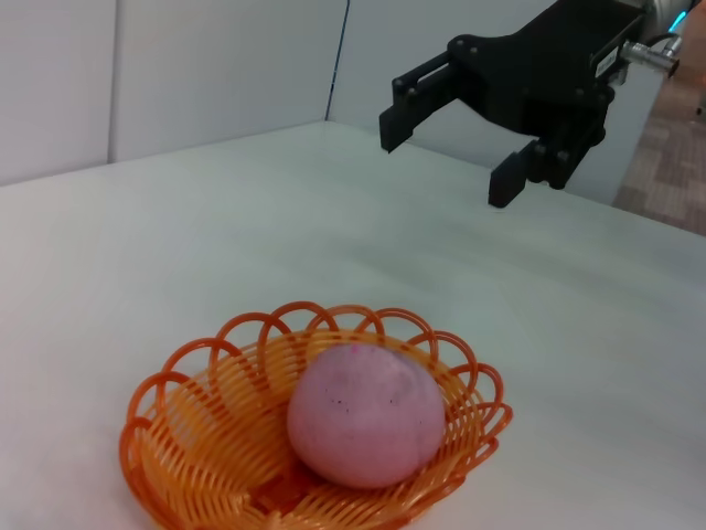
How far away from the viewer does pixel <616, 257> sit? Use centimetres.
about 60 cm
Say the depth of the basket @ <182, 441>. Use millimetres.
about 250 mm
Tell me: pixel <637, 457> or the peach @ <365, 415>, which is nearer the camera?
the peach @ <365, 415>
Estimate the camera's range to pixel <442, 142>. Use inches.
about 32 in
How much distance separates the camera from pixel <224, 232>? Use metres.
about 0.48 m
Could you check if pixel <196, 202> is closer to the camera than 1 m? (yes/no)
yes
